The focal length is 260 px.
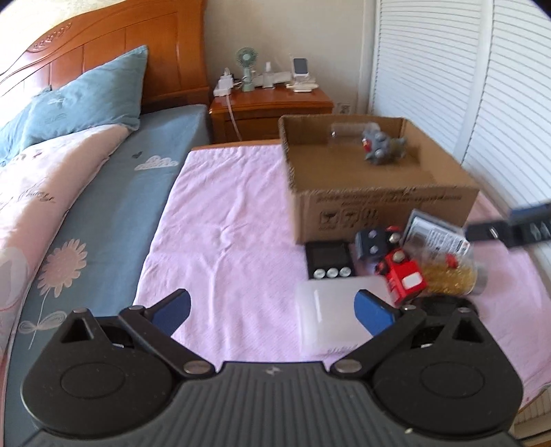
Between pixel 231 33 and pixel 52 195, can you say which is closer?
pixel 52 195

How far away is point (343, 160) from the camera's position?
41.6 centimetres

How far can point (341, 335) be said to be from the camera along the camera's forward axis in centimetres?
18.8

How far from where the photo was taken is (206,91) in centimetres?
97.7

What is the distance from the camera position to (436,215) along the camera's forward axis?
0.903 ft

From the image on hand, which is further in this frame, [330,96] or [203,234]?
[330,96]

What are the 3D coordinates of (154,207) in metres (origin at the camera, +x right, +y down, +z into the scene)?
(-0.254, -0.051, 0.512)

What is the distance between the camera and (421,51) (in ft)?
2.198

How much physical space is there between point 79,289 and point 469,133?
100.6 cm

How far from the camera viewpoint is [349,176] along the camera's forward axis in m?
0.380

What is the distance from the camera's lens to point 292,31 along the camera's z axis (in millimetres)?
981

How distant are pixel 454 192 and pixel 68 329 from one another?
355 millimetres

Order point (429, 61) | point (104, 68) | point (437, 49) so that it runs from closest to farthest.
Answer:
point (437, 49) → point (429, 61) → point (104, 68)

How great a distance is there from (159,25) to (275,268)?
118.0 centimetres

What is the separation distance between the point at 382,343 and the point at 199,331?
0.204 metres

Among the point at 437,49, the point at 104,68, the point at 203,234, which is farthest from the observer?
the point at 104,68

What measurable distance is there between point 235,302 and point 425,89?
3.254ft

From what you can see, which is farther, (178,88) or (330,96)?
(330,96)

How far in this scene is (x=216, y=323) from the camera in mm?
238

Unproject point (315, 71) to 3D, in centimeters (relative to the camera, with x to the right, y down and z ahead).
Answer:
(22.5, -82.9, 113.9)

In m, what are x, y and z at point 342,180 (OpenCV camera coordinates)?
(0.107, -0.077, 0.373)

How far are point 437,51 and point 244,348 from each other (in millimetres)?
1013

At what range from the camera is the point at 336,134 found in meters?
0.411
